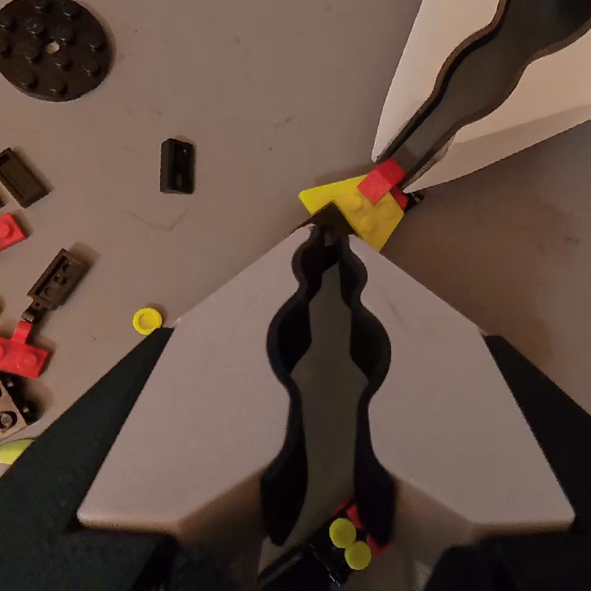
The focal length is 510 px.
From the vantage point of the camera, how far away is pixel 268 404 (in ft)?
0.268

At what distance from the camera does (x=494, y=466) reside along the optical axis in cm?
6.9

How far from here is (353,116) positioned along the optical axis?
0.576 feet

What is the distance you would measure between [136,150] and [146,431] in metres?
0.109

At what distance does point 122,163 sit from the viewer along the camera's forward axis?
0.161 meters

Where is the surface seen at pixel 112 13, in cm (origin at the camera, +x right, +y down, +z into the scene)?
(-5.6, -8.9, 16.5)

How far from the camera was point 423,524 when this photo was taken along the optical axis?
0.223 feet

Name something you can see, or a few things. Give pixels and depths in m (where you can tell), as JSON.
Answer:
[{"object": "yellow stud", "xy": [147, 320]}, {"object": "small black tile", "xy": [177, 166], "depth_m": 0.162}, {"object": "black round plate", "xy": [50, 47], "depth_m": 0.160}, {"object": "yellow wedge plate", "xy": [350, 205], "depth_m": 0.156}]

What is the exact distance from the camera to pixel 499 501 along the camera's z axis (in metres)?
0.065

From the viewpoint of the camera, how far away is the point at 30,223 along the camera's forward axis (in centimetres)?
15.5

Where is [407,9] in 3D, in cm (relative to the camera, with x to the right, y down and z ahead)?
(4.2, -10.5, 18.3)

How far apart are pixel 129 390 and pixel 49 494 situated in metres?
0.020

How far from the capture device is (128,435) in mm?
79
